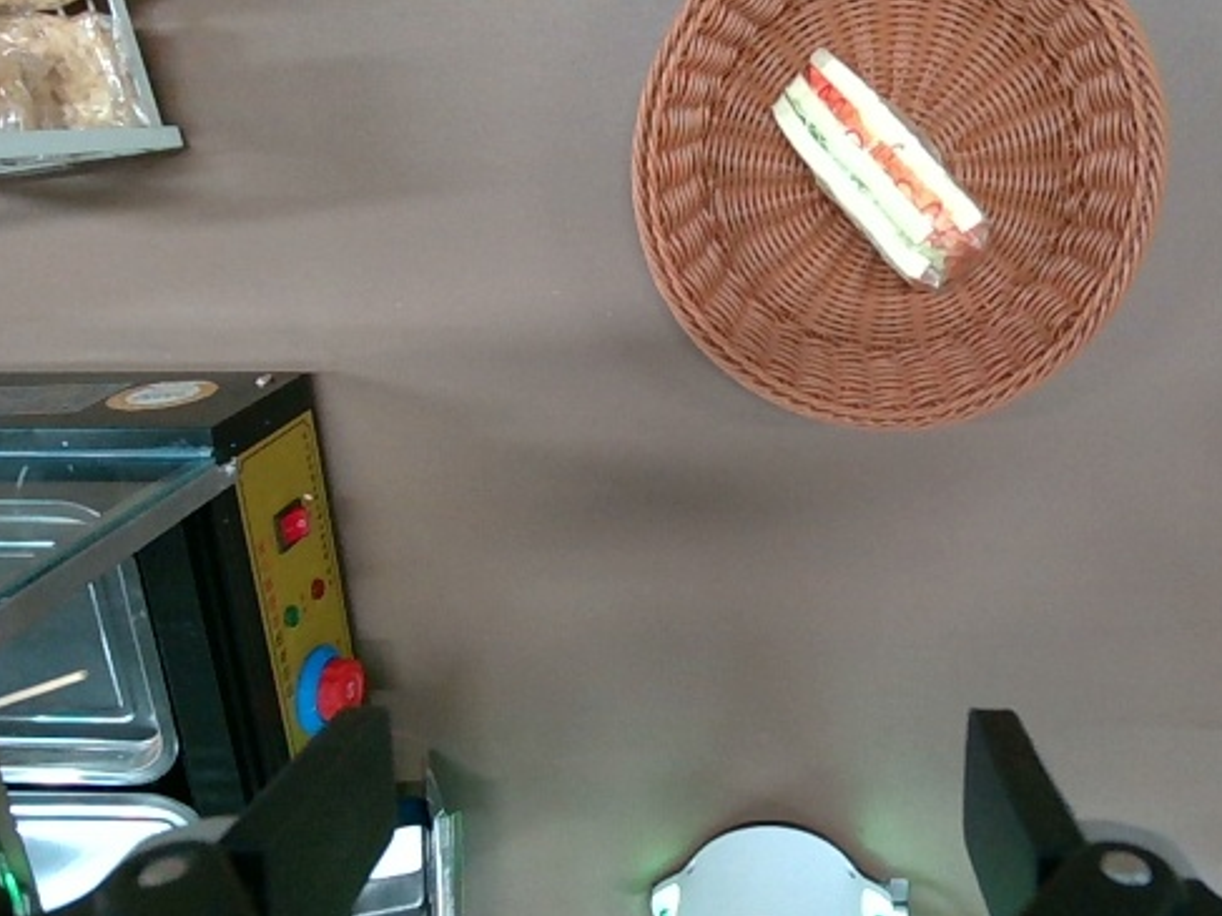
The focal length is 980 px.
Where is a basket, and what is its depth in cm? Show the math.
Position in the image: (979, 21)
Edge pixels: (636, 156), (1163, 156)
Size in pixels = 1163 - 636 = 527 px
Physical size ≈ 28.7 cm
Distance = focal length * physical size / size in pixels = 980 * 28.7 / 527 = 53.4 cm
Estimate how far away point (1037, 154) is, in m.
0.568
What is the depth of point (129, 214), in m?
0.621
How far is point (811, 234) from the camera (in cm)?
59.0
